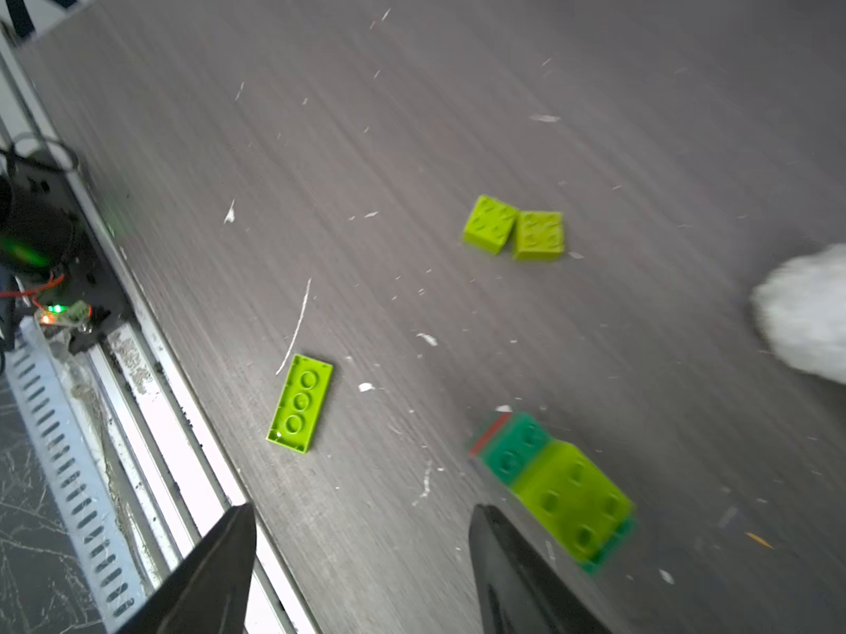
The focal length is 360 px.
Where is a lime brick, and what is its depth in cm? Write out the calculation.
Position in the image: (309, 375)
Opposite edges: (281, 397), (320, 410)
Size in the image = sqrt((320 - 281)**2 + (410 - 397)**2) = 41 px
True size ~ 3.2 cm
Distance = focal length * true size / size in the image = 360 * 3.2 / 41 = 28.1 cm
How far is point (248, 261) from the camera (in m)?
0.314
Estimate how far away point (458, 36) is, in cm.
34.2
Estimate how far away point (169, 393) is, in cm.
29.8
